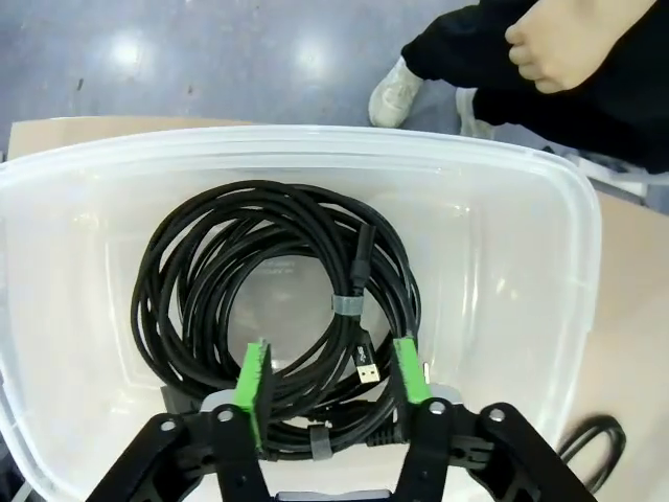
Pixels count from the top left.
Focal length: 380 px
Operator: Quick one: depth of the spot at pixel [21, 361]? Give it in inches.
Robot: 6.9in
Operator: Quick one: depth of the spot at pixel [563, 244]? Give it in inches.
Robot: 6.9in
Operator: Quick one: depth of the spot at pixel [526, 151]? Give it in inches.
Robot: 5.8in
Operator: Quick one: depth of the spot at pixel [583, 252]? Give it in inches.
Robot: 6.5in
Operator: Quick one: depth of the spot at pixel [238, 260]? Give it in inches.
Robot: 8.8in
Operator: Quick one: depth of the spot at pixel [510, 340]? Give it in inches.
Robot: 8.9in
